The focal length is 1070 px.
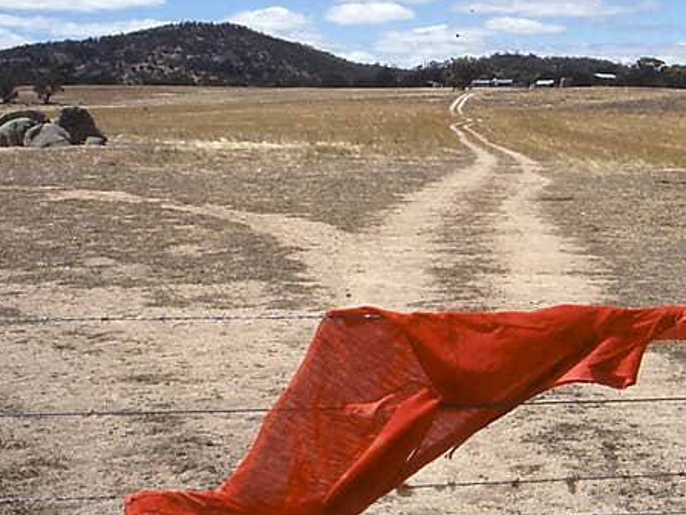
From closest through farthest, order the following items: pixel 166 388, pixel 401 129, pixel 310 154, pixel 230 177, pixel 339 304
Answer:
pixel 166 388
pixel 339 304
pixel 230 177
pixel 310 154
pixel 401 129

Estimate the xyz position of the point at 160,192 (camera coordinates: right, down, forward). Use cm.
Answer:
(-451, -162, 2724)

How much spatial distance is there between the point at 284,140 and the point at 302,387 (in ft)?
152

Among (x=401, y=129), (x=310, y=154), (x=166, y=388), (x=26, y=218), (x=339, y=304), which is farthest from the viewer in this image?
(x=401, y=129)

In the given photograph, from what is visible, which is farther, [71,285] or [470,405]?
[71,285]

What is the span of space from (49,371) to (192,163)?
2586 centimetres

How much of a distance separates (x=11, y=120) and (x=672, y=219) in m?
31.5

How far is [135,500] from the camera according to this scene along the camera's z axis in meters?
4.88

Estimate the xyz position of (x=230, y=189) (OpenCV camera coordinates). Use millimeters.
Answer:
(-2885, -1768, 28217)

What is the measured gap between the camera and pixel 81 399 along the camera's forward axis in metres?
9.89

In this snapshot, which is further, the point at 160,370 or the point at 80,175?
the point at 80,175

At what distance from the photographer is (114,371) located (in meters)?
10.7

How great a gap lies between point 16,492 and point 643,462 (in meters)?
4.60

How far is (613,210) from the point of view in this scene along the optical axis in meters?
23.8

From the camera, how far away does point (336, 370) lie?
496 centimetres

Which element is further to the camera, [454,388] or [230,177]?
[230,177]

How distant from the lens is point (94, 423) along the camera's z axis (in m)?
9.20

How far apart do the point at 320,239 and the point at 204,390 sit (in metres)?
9.44

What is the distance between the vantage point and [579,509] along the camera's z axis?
7.26 m

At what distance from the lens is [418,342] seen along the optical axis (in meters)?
4.89

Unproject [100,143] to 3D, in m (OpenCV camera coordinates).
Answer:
(-10.02, -4.75, 45.88)

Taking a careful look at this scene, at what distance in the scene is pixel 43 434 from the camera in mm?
8963

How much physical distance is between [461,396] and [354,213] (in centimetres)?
1832
